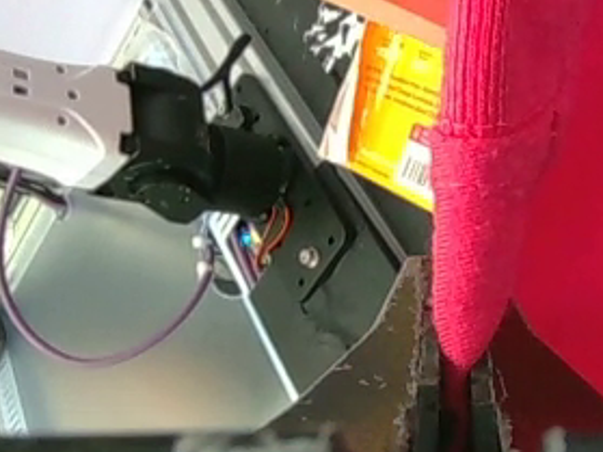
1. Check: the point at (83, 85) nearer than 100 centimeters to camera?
Yep
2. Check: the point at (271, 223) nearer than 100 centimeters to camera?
Yep
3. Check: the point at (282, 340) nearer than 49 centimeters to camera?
Nope
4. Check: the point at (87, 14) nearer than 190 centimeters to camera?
Yep
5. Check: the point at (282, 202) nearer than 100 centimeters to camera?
Yep
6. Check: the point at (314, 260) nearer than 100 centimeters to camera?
Yep
